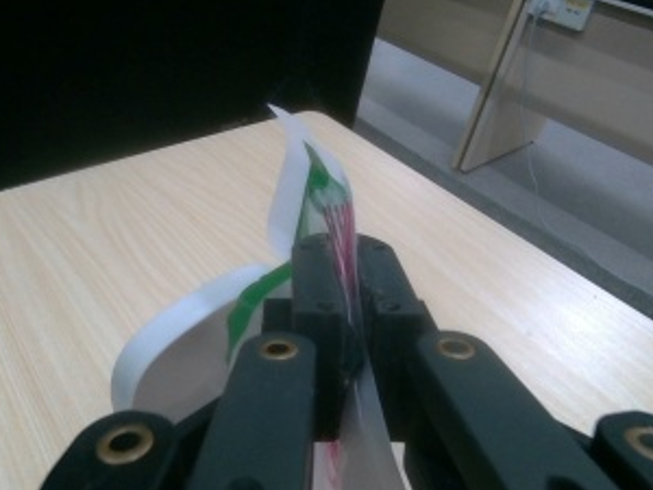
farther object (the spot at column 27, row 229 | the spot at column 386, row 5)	The spot at column 386, row 5
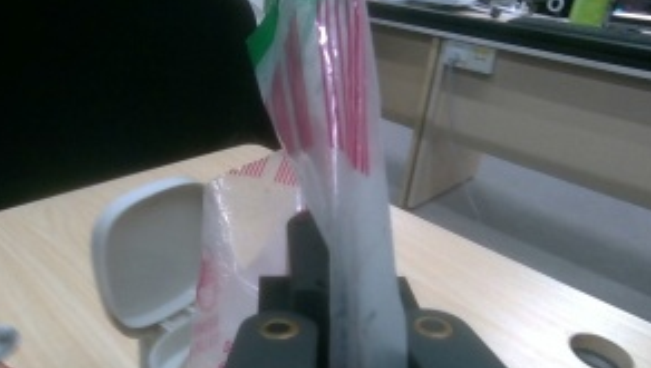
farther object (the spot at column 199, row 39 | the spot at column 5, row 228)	The spot at column 199, row 39
